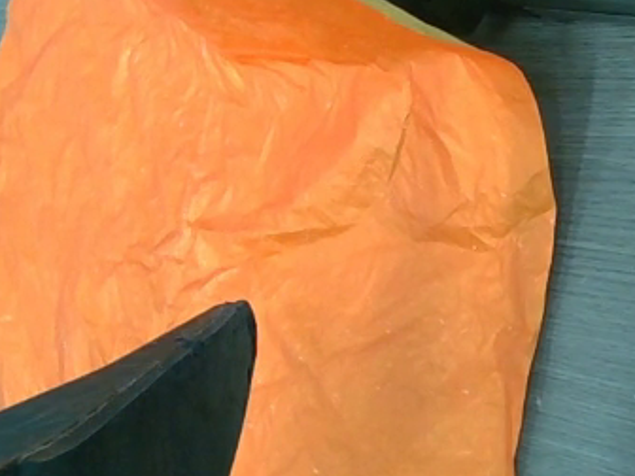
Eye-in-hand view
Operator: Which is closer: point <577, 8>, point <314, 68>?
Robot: Point <577, 8>
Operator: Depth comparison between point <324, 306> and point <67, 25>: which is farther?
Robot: Point <67, 25>
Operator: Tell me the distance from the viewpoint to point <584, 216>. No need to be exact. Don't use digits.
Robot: Thirty-two centimetres
